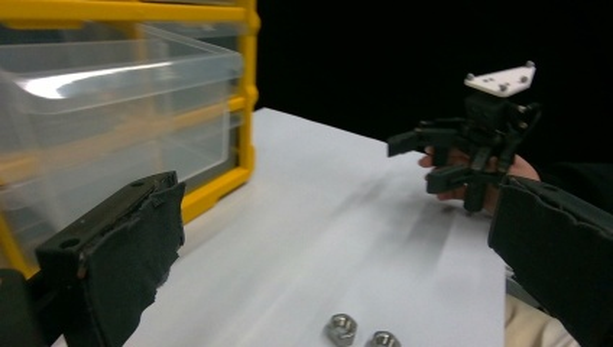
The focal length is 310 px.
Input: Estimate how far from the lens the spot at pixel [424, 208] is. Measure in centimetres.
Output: 42.0 centimetres
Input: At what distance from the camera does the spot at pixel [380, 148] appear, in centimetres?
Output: 58.0 centimetres
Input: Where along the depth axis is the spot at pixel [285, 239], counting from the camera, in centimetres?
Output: 34.0 centimetres
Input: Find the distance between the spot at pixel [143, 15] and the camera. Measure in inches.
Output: 9.4 inches
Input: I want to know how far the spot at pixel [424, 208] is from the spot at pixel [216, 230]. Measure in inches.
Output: 10.6 inches
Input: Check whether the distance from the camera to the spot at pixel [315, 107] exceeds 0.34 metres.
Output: Yep
